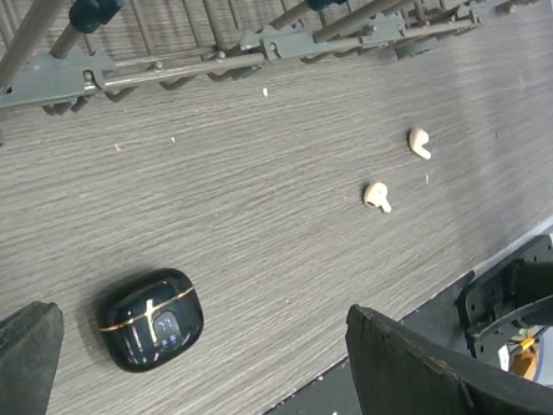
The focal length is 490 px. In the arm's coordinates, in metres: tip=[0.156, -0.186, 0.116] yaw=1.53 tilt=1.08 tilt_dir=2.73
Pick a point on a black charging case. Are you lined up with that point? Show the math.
Black charging case: at (152, 319)
Going straight down, the gripper lands at: (81, 307)
Gap right in the image ~ 0.026 m
Gap up in the image ~ -0.005 m
Image right, in the arm's axes = (cos(yaw), sin(yaw)) = (cos(1.53), sin(1.53)) = (0.041, 0.999)
Image up, in the arm's axes = (-sin(yaw), cos(yaw)) = (-0.999, 0.041)
Move = gap right * image right + gap up * image up = 0.026 * (0.041, 0.999) + (-0.005) * (-0.999, 0.041) = (0.006, 0.026) m
Target = tip + move = (0.156, -0.186) + (0.006, 0.026) = (0.162, -0.160) m
Length of the move = sqrt(0.006**2 + 0.026**2) = 0.027 m
Lined up (within 0.02 m)? 0.027 >= 0.02, so no
